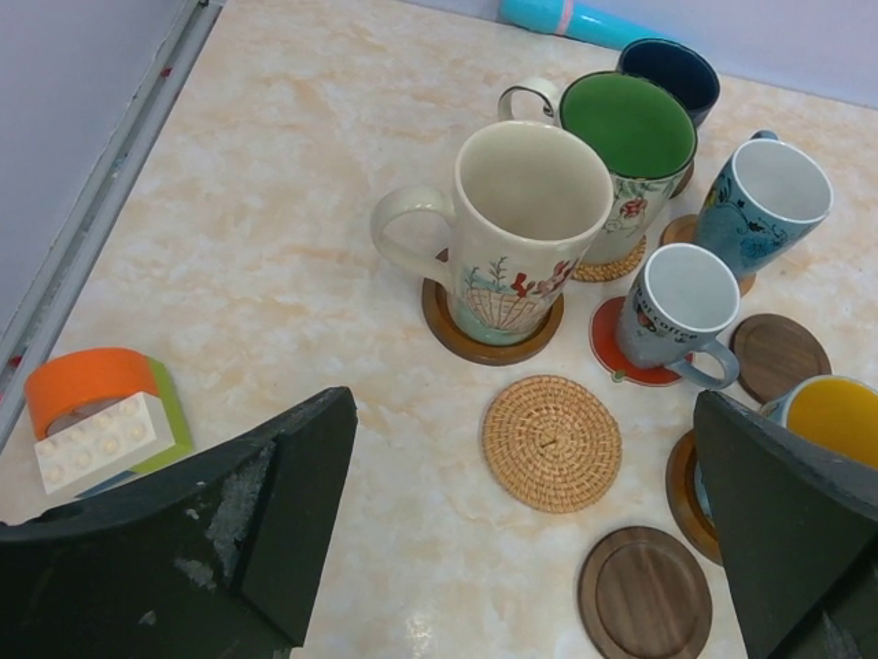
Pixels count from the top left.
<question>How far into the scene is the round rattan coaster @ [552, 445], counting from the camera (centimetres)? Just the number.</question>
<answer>41.3</answer>
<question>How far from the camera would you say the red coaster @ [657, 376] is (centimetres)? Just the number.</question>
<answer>45.7</answer>
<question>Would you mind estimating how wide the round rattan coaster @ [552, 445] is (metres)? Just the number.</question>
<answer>0.099</answer>
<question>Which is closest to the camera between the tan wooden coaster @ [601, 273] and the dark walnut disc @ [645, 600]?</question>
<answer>dark walnut disc</answer>
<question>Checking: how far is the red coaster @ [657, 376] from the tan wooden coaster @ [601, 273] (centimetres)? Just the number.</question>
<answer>9.8</answer>
